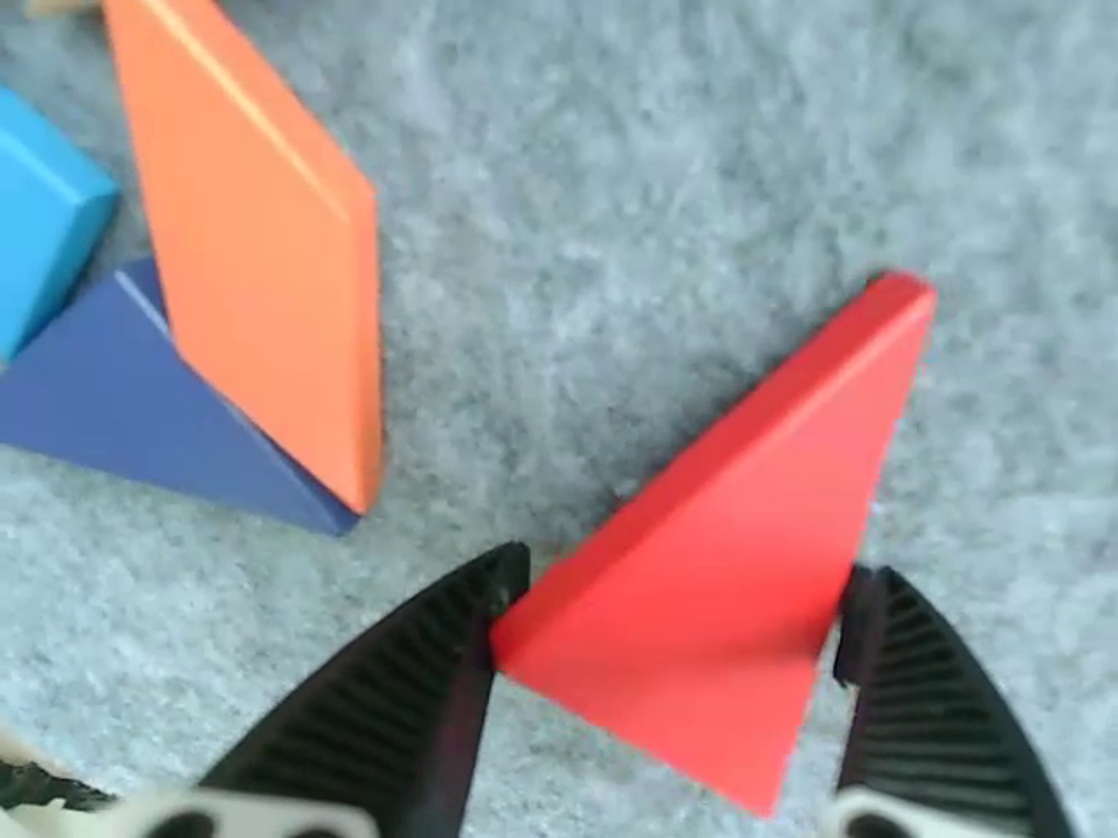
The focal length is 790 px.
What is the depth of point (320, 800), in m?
0.077
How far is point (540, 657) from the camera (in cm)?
10.5
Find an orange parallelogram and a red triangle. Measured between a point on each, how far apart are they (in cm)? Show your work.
Orange parallelogram: at (262, 210), depth ≈ 9.1 cm
Red triangle: at (676, 632), depth ≈ 10.8 cm
Offset across the image ≈ 7.3 cm
Depth offset = 10.8 - 9.1 = 1.7 cm
Total distance = √(offset across the image² + depth offset²) = √(7.3² + 1.7²) = 7.5 cm
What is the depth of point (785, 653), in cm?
11.4
